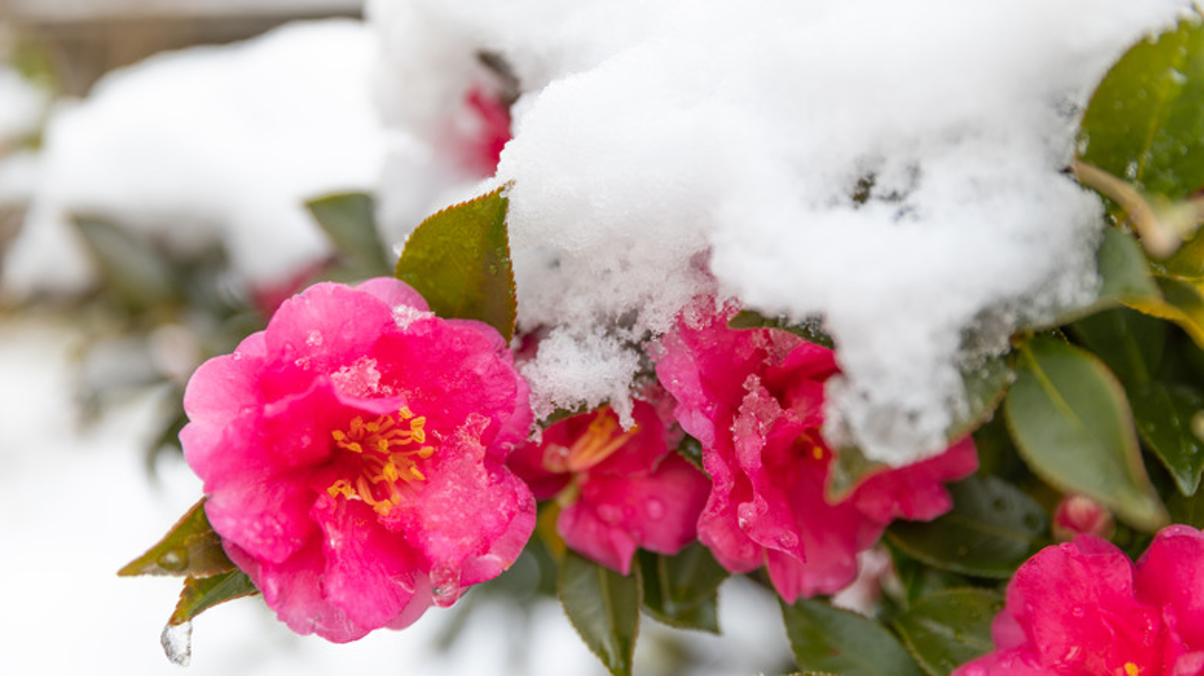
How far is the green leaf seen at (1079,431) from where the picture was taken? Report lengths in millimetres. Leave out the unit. 220
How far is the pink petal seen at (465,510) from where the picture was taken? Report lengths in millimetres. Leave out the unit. 245
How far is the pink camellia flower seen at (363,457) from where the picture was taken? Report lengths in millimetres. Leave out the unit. 256
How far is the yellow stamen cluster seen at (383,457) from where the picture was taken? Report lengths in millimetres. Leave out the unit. 256
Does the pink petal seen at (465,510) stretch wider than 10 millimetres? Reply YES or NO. YES
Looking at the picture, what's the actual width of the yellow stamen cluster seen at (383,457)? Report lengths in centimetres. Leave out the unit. 2.0
